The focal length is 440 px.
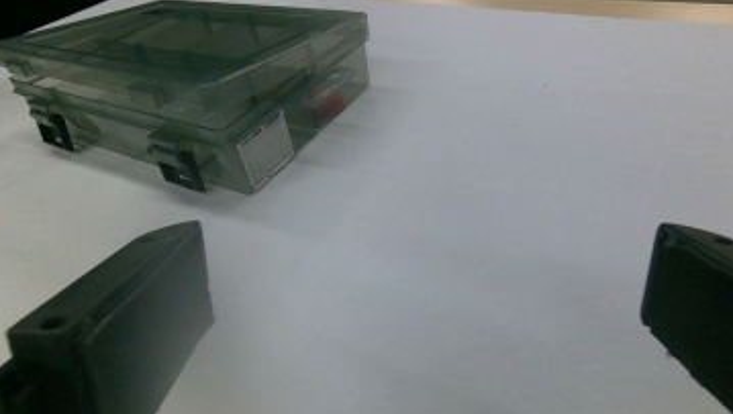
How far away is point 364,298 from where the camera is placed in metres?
0.17

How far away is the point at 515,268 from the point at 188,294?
5.07 inches

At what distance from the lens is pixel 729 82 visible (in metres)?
0.25

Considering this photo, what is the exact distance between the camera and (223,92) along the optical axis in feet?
0.68

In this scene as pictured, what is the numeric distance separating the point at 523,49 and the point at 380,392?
0.27 m

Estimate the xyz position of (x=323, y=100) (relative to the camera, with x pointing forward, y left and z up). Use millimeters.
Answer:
(259, 25, 62)

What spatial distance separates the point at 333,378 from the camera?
0.15 meters

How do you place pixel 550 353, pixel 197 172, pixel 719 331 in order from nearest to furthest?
pixel 719 331 < pixel 550 353 < pixel 197 172

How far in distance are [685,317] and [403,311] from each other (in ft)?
0.34

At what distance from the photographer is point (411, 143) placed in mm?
248

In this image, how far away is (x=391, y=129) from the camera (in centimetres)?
26.1

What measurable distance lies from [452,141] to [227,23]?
19.3 centimetres

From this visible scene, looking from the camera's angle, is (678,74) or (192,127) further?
(678,74)

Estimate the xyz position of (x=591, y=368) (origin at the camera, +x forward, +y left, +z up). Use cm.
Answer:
(14.0, -7.3, -5.3)

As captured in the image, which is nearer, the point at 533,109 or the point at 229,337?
the point at 229,337

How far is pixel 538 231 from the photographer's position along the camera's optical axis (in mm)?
186

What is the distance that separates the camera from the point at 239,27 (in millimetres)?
319

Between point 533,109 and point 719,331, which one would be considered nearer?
point 719,331

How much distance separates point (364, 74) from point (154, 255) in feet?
0.78

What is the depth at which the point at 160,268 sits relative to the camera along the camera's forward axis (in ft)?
0.25

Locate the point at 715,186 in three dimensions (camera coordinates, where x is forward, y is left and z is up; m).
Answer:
(0.191, -0.156, 0.009)

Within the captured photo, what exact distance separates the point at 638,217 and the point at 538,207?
0.134 feet

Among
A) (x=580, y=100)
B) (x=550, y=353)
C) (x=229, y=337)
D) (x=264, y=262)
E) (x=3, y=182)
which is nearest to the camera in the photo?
(x=550, y=353)
